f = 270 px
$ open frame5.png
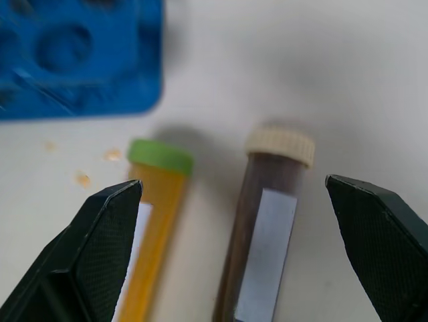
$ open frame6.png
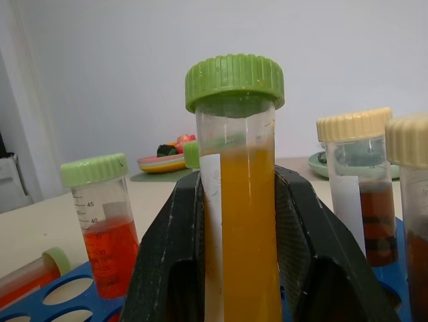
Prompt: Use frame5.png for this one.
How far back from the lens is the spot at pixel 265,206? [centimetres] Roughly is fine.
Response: 12cm.

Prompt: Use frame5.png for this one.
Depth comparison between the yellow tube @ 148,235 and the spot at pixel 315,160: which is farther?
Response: The spot at pixel 315,160.

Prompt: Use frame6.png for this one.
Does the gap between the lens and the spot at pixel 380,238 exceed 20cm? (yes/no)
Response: No.

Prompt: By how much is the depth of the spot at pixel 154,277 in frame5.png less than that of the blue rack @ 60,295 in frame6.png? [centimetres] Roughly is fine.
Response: 3cm.

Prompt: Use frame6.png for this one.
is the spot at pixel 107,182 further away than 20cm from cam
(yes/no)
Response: No.

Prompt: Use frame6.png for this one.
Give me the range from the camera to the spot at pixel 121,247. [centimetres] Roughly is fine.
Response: 14cm.

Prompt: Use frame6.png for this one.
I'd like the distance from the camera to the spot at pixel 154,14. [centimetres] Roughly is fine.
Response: 80cm.

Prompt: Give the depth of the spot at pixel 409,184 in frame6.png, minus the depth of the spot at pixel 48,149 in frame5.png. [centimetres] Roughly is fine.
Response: -7cm.

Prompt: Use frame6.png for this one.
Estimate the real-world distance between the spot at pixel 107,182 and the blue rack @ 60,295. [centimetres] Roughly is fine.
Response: 8cm.

